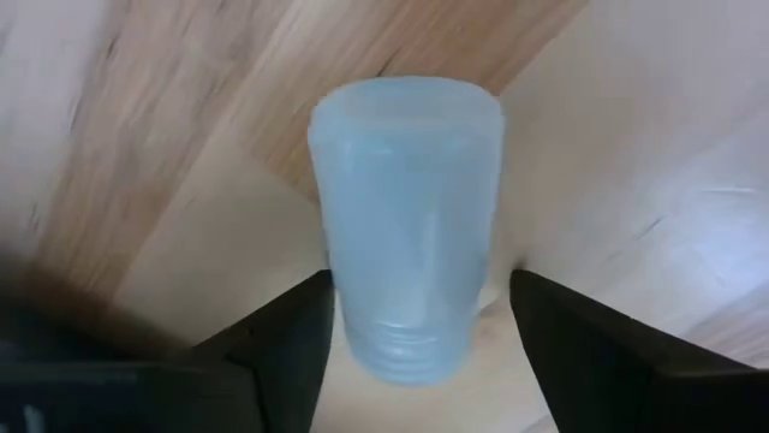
A gripper closing on the small bottle needs an opening of about 43 millimeters.
The z-distance from the camera to the small bottle is 79 millimeters.
